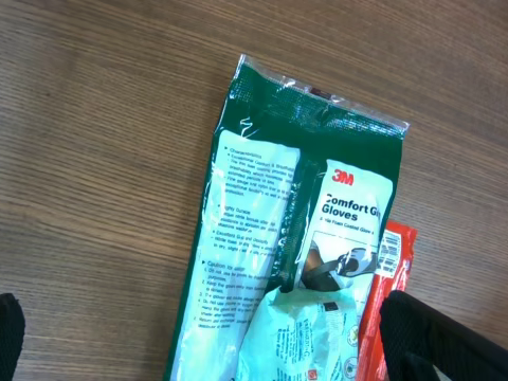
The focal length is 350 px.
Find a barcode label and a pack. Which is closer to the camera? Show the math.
Barcode label: pixel (391, 242), depth ≈ 23.8 cm
Pack: pixel (306, 152), depth ≈ 21.3 cm
Comparison: 21.3 < 23.8
Closer: pack
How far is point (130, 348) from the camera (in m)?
0.201
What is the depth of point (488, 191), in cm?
27.2
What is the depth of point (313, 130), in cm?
21.6
